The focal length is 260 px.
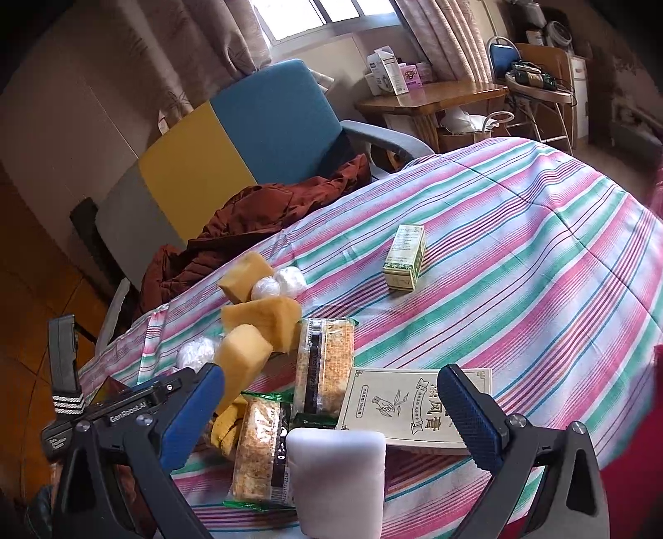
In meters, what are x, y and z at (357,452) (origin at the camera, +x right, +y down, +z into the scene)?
(0.015, 0.088, 0.118)

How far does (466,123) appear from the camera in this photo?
692 mm

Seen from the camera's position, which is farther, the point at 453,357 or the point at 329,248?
the point at 329,248

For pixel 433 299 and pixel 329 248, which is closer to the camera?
pixel 433 299

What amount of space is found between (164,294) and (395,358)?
0.60 meters

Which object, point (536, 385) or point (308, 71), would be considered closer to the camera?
point (536, 385)

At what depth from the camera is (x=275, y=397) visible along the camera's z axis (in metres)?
0.21

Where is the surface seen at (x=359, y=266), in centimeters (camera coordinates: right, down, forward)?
(3.6, -2.9, 31.1)

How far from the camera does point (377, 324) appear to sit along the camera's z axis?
25.2 cm

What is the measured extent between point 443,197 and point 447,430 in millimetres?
320

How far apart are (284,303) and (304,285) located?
6.4 centimetres

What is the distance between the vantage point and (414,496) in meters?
0.13

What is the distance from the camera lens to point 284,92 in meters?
0.71

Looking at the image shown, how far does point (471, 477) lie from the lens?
0.12 metres

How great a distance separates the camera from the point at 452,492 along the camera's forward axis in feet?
0.41

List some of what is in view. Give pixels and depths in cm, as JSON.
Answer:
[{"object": "green box", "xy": [404, 257], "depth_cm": 25.1}, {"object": "cream flat box", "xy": [414, 406], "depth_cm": 13.9}, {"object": "white foam block", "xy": [338, 476], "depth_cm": 11.9}, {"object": "sponges", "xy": [260, 314], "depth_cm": 25.2}]

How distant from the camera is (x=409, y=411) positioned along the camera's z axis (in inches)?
5.46

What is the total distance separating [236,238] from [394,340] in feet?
1.33
